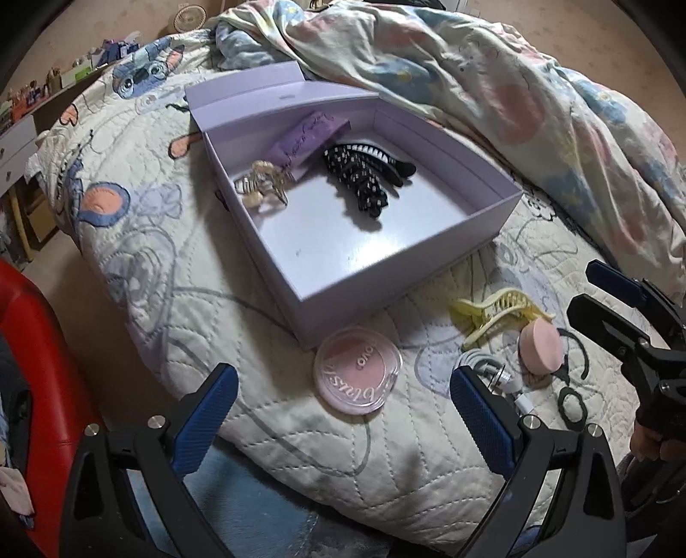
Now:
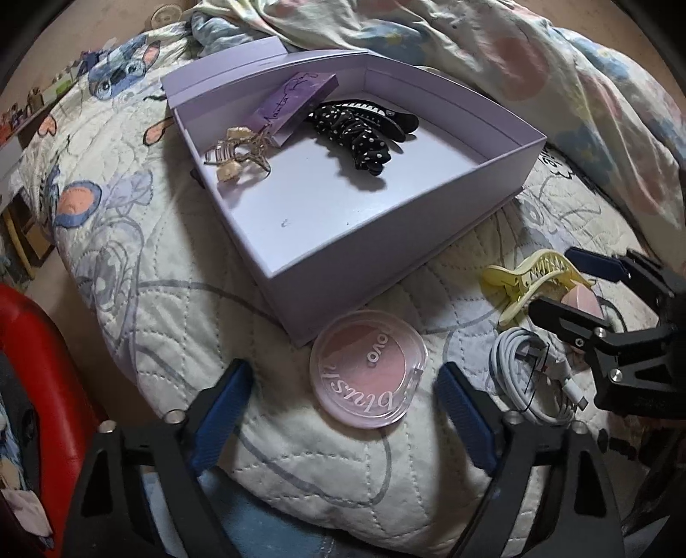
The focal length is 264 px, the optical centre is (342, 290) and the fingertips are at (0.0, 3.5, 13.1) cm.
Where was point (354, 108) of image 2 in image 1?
[362, 153]
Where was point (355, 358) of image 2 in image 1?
[348, 361]
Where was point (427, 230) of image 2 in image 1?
[410, 272]
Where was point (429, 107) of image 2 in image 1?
[427, 154]
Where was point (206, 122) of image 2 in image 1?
[232, 148]
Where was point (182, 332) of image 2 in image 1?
[210, 330]
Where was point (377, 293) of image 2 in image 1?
[368, 315]
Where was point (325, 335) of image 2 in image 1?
[327, 344]
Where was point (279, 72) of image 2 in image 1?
[299, 110]
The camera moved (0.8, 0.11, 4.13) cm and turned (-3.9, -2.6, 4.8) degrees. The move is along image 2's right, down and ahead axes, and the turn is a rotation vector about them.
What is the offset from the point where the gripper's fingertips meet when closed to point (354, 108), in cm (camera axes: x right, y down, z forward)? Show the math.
In image 1: (362, 153)
Lens distortion: too large to triangulate
Depth by eye ≈ 19.8 cm
Right of the camera ≈ 1.1 cm
Down from the camera ≈ -16.5 cm
From the fingertips = (right, down, depth) - fingertips = (1.1, -16.5, 19.8) - (0.0, 3.5, 13.1) = (1.1, -20.0, 6.7) cm
Is that point where the fingertips would close? no
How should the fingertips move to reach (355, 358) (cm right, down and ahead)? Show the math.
In image 1: (348, 361)
Lens distortion: small
Corrected for the turn = (348, 361) rotated by (3.9, 2.6, -4.8) degrees = (365, 341)
Disparity in y = 341 - 358 = -17 px
Pixels from centre = 341 - 290 = 51 px
Depth = (focal length * move down - pixels from centre * move ahead) / disparity = (264 * 0.11 - 51 * 4.13) / (-17) = (29.04 - 210.63) / (-17) = -181.59 / (-17) = 10.7 cm
Right of the camera = (x - centre x) * depth / focal length = (355 - 342) * 10.7 / 264 = 0.5 cm
Down from the camera = (y - centre y) * depth / focal length = (358 - 290) * 10.7 / 264 = 2.8 cm
From the fingertips = (right, down, depth) - fingertips = (0.5, 2.8, 10.7) - (0.0, 3.5, 13.1) = (0.5, -0.7, -2.4) cm
Is that point where the fingertips would close? maybe
